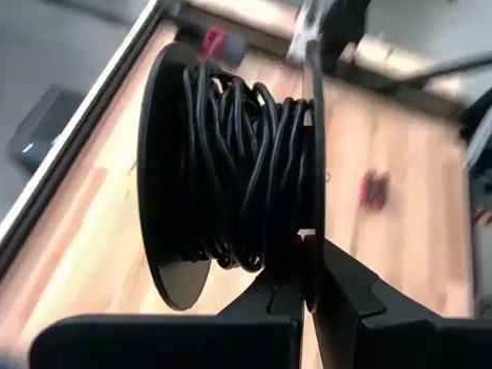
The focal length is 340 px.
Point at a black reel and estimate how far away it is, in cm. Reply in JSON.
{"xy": [230, 173], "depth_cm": 9.2}
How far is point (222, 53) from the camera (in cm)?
68.2
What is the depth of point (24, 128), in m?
0.83
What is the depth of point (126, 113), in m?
0.61
